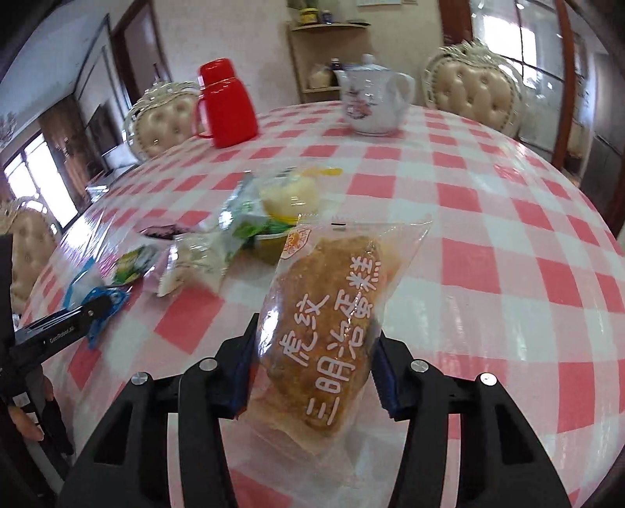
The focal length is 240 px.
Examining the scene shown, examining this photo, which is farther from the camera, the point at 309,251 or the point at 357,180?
the point at 357,180

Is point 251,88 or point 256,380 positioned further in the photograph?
point 251,88

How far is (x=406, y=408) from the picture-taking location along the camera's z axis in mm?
61

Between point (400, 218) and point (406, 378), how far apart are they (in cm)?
18.8

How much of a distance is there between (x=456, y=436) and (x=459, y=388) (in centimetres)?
6.8

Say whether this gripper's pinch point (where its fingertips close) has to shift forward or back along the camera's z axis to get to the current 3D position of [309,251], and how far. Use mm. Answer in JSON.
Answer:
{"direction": "back", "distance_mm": 24}

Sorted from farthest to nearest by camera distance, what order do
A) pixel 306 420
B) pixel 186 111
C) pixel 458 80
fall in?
pixel 186 111 > pixel 458 80 > pixel 306 420

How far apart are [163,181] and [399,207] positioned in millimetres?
501

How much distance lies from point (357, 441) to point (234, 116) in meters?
0.614

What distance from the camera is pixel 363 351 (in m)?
0.086

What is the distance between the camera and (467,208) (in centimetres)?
22.9

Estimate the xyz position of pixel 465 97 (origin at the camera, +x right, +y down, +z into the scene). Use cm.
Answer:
(69.7, -74.0, 74.8)

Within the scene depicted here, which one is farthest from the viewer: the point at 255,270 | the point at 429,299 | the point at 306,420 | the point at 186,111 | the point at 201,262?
the point at 186,111

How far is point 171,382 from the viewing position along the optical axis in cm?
6.8

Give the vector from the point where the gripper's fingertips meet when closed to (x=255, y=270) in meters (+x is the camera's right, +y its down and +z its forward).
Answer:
(-0.053, -0.026, 0.080)

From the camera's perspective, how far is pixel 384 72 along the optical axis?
0.323m

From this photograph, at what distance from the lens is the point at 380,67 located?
33.1 centimetres

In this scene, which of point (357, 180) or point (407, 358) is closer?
point (407, 358)

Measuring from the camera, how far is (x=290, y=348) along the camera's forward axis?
0.081m

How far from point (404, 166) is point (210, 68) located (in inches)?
19.43

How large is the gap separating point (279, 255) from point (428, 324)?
5.06 inches

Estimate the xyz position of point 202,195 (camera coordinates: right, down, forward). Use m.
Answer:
(-0.176, -0.103, 0.345)

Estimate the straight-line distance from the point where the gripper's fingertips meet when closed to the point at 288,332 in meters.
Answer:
0.047

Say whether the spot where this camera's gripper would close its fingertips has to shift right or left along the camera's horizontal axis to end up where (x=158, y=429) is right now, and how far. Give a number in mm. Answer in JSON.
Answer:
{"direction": "left", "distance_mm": 50}

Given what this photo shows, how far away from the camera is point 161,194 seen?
0.396m

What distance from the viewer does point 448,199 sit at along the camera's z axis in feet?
0.800

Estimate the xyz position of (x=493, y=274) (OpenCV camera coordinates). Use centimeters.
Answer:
(15.4, 1.2, 16.4)
